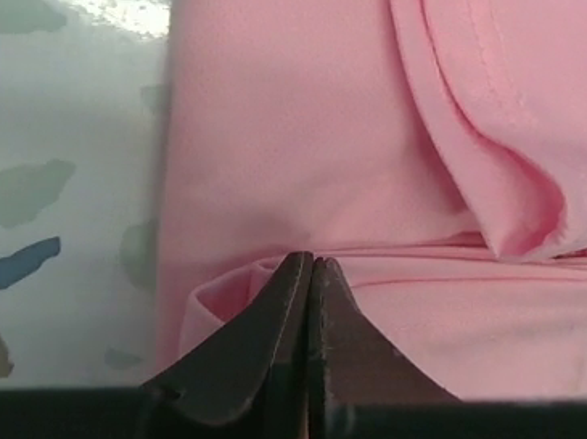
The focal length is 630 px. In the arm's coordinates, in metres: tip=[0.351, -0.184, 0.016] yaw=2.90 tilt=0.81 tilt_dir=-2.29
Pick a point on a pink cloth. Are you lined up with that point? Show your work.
Pink cloth: pixel (494, 16)
Spot straight below the gripper: (302, 263)
Error right in the image ≈ 0.054 m
Error up in the image ≈ 0.062 m
Image right, in the arm's axes = (cos(yaw), sin(yaw)) = (cos(2.90), sin(2.90)) = (-0.971, 0.239)
Image up, in the arm's axes = (-sin(yaw), cos(yaw)) = (-0.239, -0.971)
Move = error right × image right + error up × image up = 0.054 × (-0.971, 0.239) + 0.062 × (-0.239, -0.971) = (-0.067, -0.047) m
New position = tip + move = (0.351, -0.184) + (-0.067, -0.047) = (0.284, -0.231) m
Length of the move = √((-0.067)² + (-0.047)²) = 0.082 m
Lined up (within 0.02 m)? 0.082 ≥ 0.02, so no
